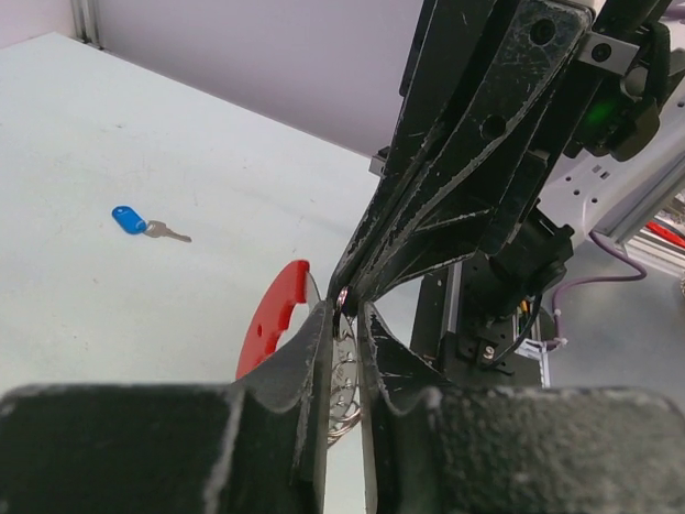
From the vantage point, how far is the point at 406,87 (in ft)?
0.560

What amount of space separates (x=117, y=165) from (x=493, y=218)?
1.684ft

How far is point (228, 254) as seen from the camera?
495mm

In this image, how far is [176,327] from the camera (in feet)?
1.362

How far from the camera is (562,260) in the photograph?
0.441 meters

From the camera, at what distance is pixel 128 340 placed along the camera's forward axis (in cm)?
39.3

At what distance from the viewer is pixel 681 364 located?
1.885 feet

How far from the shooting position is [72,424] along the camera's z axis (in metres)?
0.033

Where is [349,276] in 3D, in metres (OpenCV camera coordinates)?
(0.002, 0.007, 0.153)

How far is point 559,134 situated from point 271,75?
668mm

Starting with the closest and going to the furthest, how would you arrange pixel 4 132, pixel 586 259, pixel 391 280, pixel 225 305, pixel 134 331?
pixel 391 280 → pixel 134 331 → pixel 225 305 → pixel 4 132 → pixel 586 259

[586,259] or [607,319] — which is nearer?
[607,319]

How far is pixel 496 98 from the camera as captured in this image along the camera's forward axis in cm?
14.9

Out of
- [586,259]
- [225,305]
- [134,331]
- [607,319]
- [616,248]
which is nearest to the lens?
[134,331]

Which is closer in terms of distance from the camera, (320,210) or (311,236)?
(311,236)

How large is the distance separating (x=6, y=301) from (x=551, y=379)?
56.9 cm

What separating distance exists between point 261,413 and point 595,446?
2.9 cm

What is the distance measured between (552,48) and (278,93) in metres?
0.687

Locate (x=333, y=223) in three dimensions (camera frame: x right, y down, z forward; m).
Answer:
(-0.012, -0.045, 0.582)

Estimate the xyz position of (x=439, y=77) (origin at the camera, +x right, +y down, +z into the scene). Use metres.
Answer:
(0.035, -0.065, 0.155)

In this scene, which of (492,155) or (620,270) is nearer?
(492,155)

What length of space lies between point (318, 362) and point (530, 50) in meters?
0.126

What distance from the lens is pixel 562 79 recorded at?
0.167 meters
